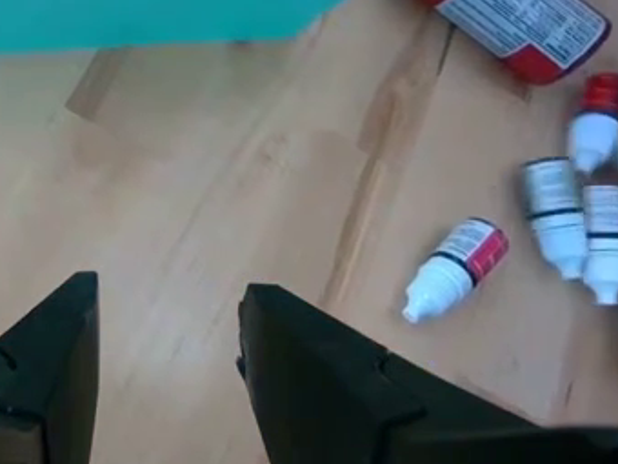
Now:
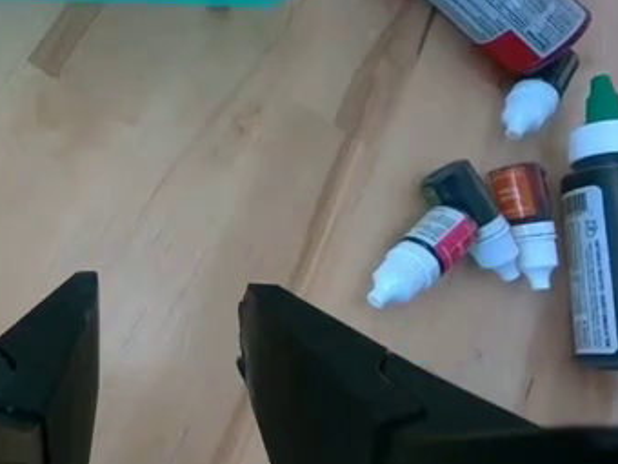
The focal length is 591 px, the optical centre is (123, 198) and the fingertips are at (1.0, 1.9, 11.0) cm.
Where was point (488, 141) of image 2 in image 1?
[514, 153]
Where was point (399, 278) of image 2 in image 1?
[430, 293]
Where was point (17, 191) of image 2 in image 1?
[60, 229]
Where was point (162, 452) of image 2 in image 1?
out of view
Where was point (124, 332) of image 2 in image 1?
[168, 356]
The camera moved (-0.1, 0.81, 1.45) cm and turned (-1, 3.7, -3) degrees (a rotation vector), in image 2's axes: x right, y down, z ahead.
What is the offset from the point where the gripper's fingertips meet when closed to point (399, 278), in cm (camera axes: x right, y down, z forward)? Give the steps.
Match in image 1: (430, 293)
Lens distortion: small, but there's too little parallax to triangulate reliably
Estimated depth ≈ 20.5 cm
Right of the camera = (x - centre x) × depth / focal length = (399 - 123) × 20.5 / 591 = 9.6 cm
Down from the camera = (y - centre y) × depth / focal length = (278 - 198) × 20.5 / 591 = 2.8 cm
Offset = (right, down, depth) - fingertips = (9.6, 2.8, 20.5) - (1.0, 1.9, 11.0) = (8.6, 0.9, 9.5) cm
Between the fingers? no
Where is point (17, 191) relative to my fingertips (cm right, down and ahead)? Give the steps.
Match in image 1: (60, 229)
Lens distortion: small
Corrected for the turn = (60, 229) rotated by (1, -3.7, 3) degrees = (20, 215)
Disparity in y = 215 - 191 = 24 px
Pixels from centre = 215 - 198 = 17 px
Depth = (focal length × move down - pixels from centre × move ahead) / disparity = (591 × 0.81 - 17 × 1.45) / 24 = (478.71 - 24.65) / 24 = 454.06 / 24 = 18.9 cm
Right of the camera = (x - centre x) × depth / focal length = (17 - 123) × 18.9 / 591 = -3.4 cm
Down from the camera = (y - centre y) × depth / focal length = (191 - 198) × 18.9 / 591 = -0.2 cm
Offset = (right, down, depth) - fingertips = (-3.4, -0.2, 18.9) - (1.0, 1.9, 11.0) = (-4.4, -2.1, 7.9) cm
Between the fingers? no
